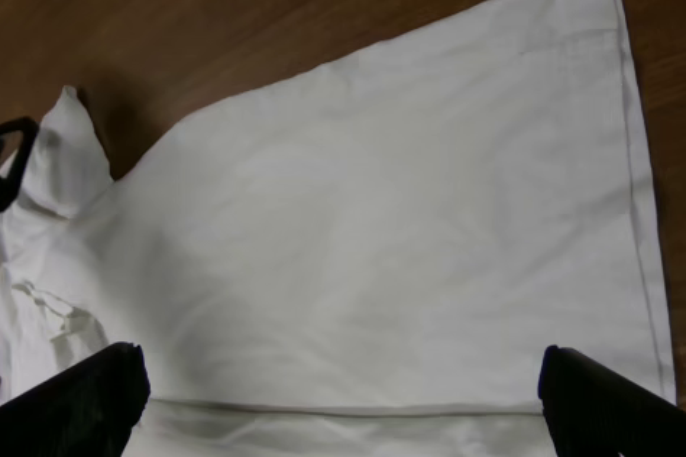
What's the camera depth reading for the white cloth at <378, 227> (inches)? Answer: 12.4 in.
State whether the white cloth at <378, 227> appears left or right of the gripper. Answer: Right.
